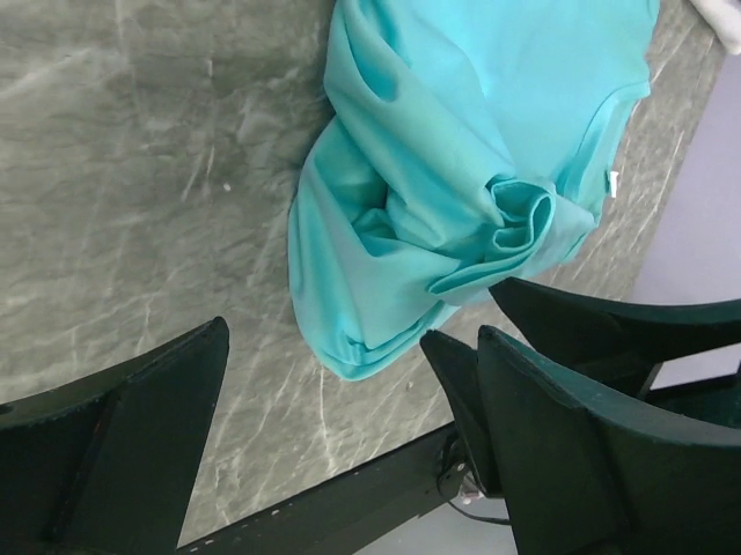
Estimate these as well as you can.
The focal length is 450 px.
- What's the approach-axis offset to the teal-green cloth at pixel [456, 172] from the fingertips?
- 8.4 cm forward.
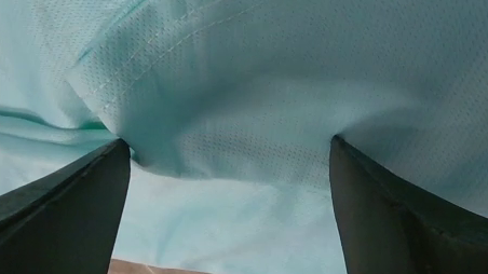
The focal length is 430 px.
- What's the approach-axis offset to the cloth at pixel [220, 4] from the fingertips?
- 1.4 cm forward.
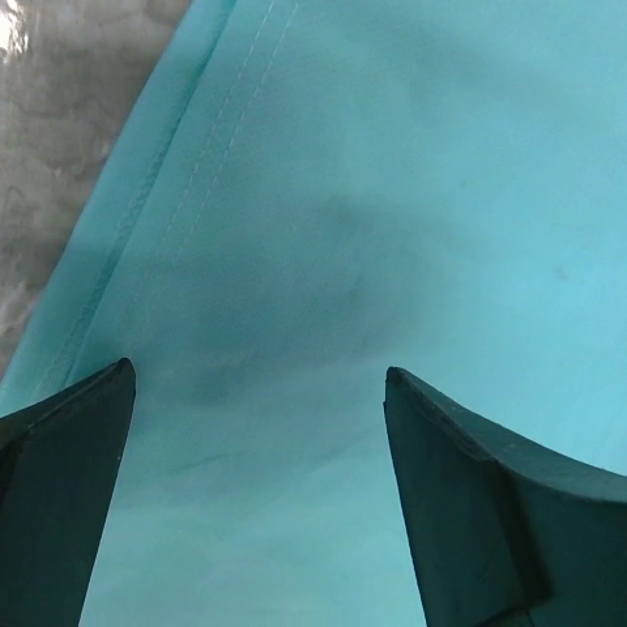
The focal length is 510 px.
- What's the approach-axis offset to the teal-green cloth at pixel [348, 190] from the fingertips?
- 4.6 cm forward.
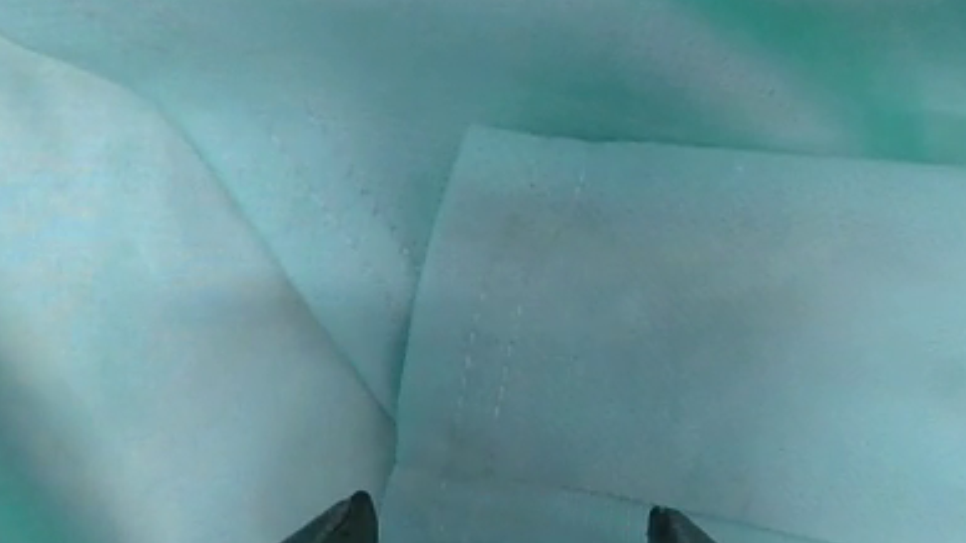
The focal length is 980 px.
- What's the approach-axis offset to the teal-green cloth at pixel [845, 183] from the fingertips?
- 4.0 cm forward.
